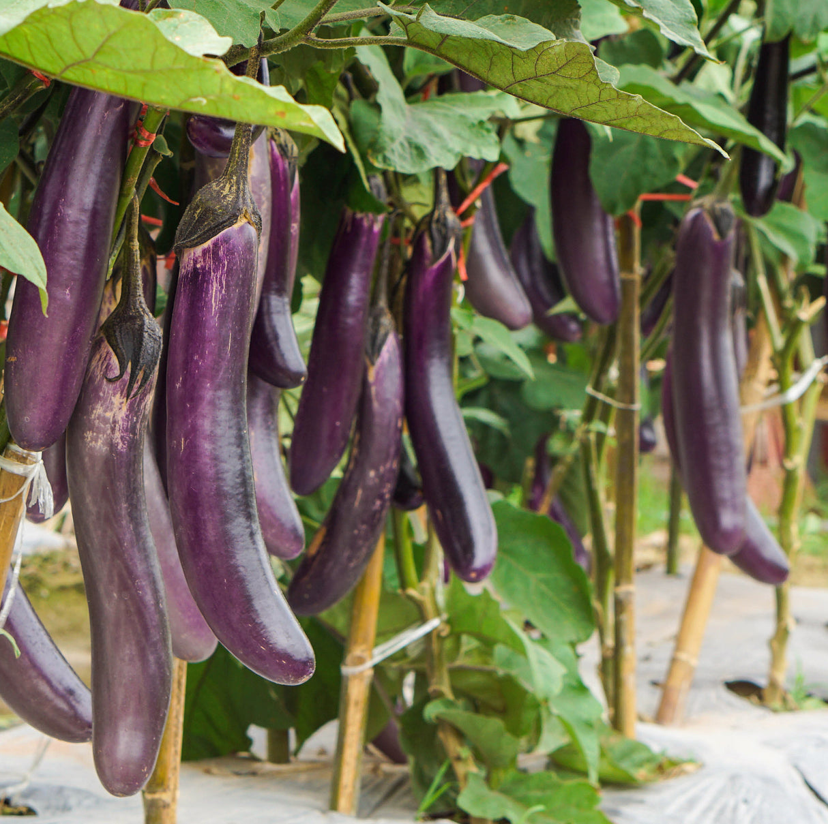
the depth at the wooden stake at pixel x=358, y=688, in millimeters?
It's 963 millimeters away.

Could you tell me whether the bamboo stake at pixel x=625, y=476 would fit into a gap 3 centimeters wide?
yes

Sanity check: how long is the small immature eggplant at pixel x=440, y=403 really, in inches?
Estimated 9.4 inches.

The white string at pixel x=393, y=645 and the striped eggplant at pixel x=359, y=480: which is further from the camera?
The white string is the farther one.

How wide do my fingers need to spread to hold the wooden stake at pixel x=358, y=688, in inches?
Around 0.8 inches across.

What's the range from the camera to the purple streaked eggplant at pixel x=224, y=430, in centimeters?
60.6 centimeters.

